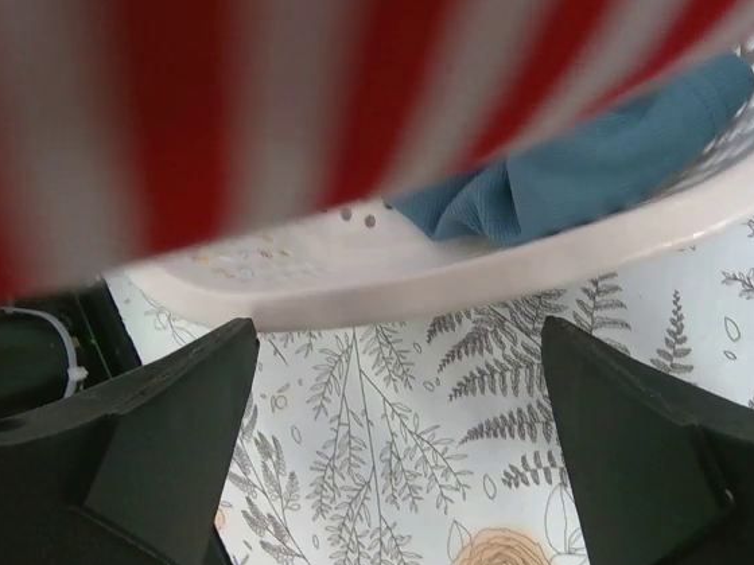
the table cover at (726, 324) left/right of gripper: right
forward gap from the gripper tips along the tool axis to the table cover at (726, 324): 2.4 cm
